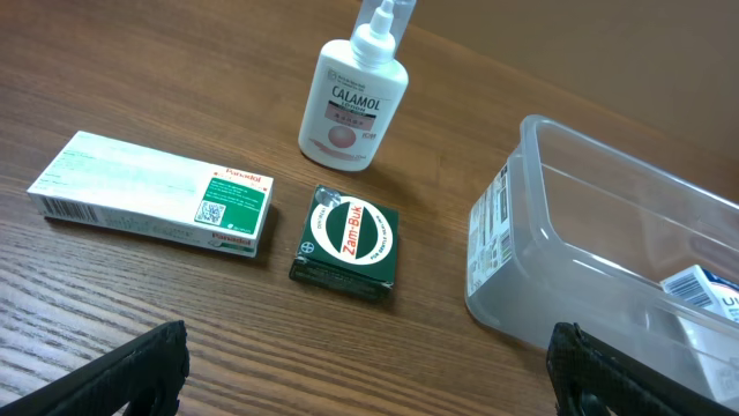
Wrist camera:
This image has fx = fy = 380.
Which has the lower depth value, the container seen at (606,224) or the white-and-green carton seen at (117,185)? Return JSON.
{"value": "white-and-green carton"}
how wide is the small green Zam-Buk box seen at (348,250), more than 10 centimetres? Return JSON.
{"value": false}
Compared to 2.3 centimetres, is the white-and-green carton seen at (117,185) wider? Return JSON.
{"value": true}
